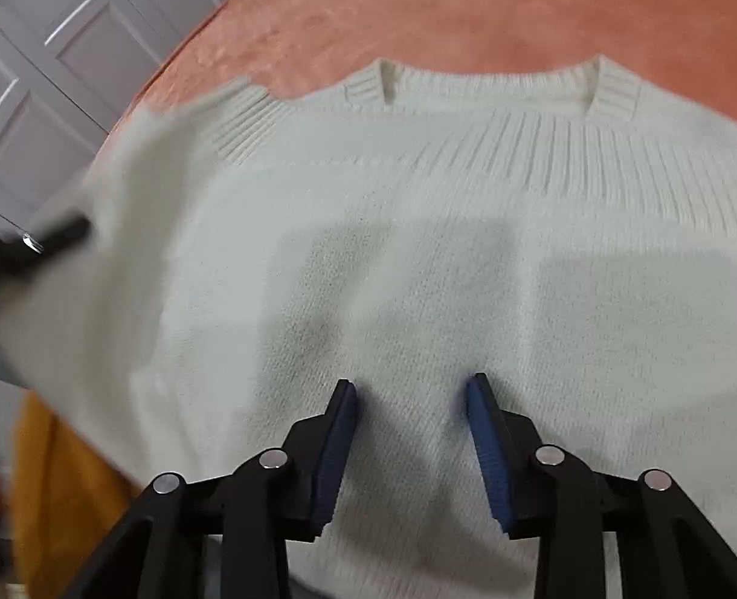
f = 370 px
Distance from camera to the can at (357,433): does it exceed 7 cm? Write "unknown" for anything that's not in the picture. unknown
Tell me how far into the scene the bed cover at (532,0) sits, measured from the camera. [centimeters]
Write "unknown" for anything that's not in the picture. 23.0 cm.
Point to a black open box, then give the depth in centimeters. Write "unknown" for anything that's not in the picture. unknown
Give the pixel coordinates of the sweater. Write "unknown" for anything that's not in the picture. (532,274)
